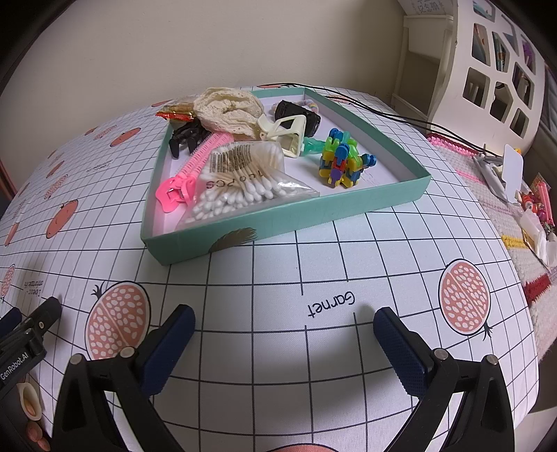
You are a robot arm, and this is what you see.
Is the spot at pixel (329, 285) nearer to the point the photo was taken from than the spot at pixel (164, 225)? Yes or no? yes
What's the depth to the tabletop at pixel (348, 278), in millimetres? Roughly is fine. 130 mm
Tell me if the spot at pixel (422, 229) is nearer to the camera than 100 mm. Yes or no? no
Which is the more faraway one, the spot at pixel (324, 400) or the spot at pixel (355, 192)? the spot at pixel (355, 192)
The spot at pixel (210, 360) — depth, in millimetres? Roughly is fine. 100 mm
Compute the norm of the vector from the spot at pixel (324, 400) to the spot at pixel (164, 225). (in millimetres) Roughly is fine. 164 mm
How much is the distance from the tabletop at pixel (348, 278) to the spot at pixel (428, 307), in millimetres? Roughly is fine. 62 mm
